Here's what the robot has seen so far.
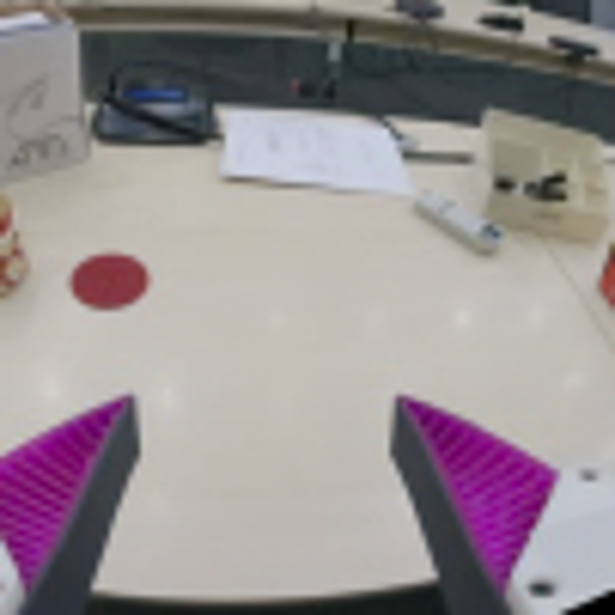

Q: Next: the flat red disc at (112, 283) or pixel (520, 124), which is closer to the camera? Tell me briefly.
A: The nearer one is the flat red disc at (112, 283).
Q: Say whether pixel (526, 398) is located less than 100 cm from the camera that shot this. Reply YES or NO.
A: YES.
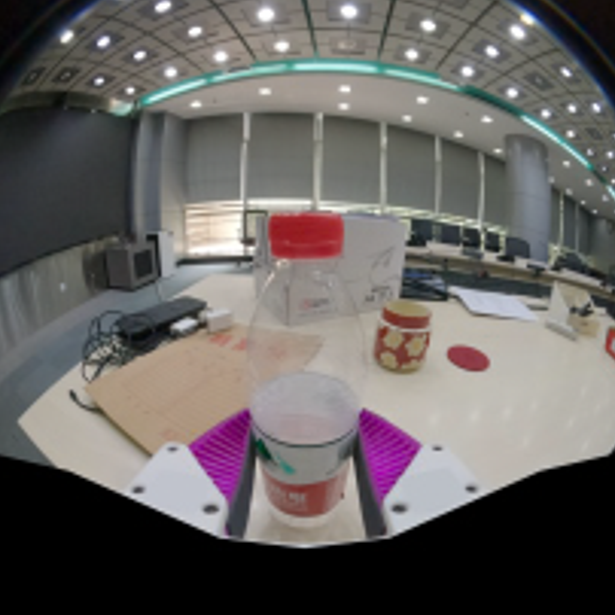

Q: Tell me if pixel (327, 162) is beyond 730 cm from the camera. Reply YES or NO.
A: NO.
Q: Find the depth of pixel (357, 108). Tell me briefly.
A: The camera is 373.9 cm from pixel (357, 108).
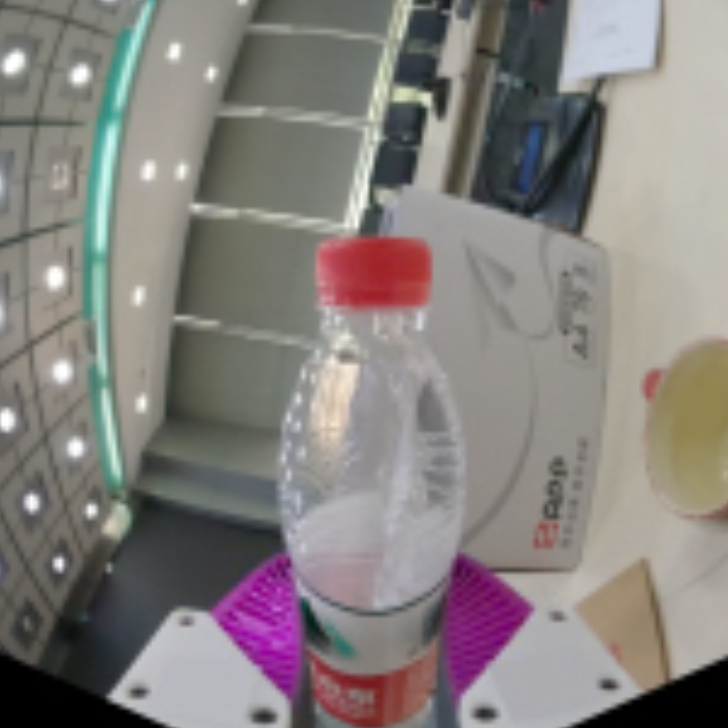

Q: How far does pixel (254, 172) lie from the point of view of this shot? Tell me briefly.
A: Its depth is about 464.7 cm.
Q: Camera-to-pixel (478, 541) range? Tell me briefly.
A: I'd say 30.8 cm.
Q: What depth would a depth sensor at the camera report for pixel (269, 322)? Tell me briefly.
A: Around 507.9 cm.
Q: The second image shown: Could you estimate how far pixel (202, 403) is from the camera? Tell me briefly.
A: Roughly 30.2 cm from the viewpoint.
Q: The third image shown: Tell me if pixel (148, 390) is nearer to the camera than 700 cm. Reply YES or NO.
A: YES.
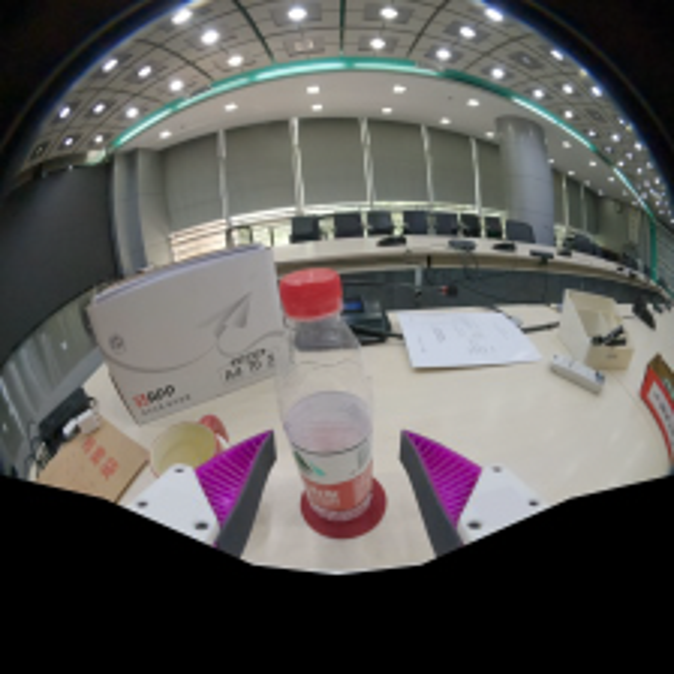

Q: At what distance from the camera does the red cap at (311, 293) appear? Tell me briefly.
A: The depth is 12.0 cm.
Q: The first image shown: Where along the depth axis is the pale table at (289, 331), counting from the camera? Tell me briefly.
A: About 56.7 cm from the camera.
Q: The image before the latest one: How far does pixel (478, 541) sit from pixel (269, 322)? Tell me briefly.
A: Around 497.3 cm, point to point.
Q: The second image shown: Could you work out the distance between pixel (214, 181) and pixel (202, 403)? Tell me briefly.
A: About 529.6 cm.
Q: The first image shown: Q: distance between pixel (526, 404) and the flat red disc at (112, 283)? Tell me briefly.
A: ~47.3 cm
